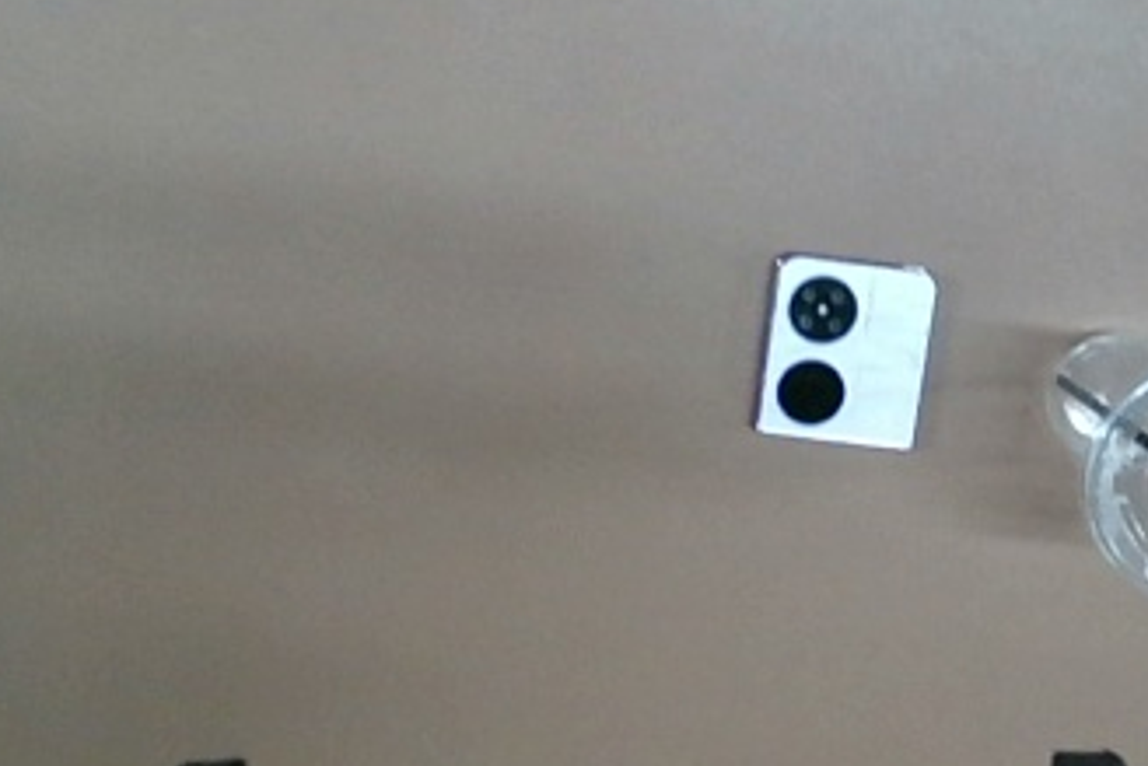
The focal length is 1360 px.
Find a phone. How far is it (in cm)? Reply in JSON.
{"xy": [848, 323], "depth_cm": 63.3}
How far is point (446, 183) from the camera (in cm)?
62.8
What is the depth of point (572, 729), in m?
0.675
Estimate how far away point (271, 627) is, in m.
0.663
